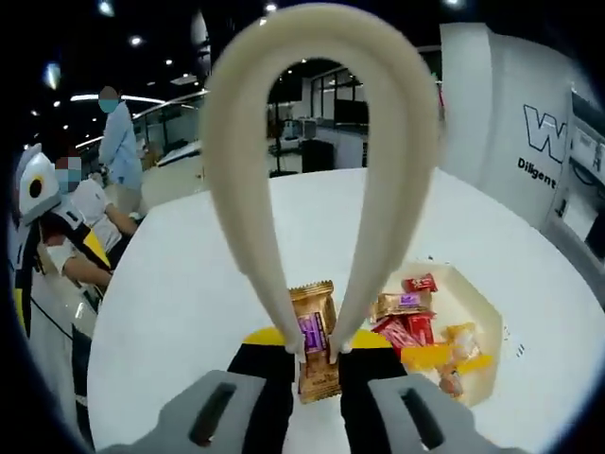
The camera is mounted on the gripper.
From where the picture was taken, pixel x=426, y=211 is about 0.433 m away.
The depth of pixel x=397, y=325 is 0.176 m.
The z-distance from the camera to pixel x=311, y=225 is 0.377 m.
